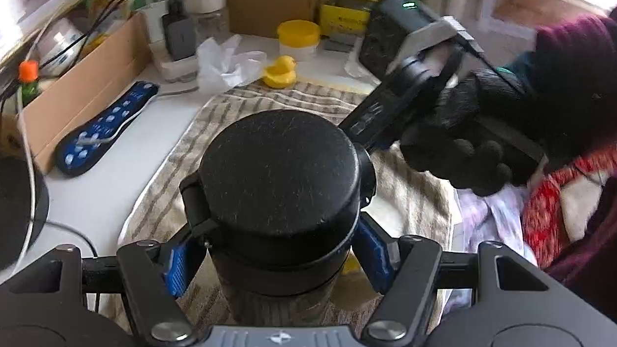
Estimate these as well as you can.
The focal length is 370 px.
If the blue patterned strip slid into the yellow duck, which way would the yellow duck get knocked from the camera's view, right or left?
right
After releasing the blue patterned strip, which way in the camera image should the wrist move to get to the yellow duck, right or left?
right
For the part of the long cardboard box at (x=86, y=96) to be deleted by the crop, which half of the frame should be trimmed off, right or left?
left
Suppose two copies of the long cardboard box at (x=86, y=96) slid sideways at the same speed in opposite directions. Which way, left or right, is the one that exits the photo first going?
left
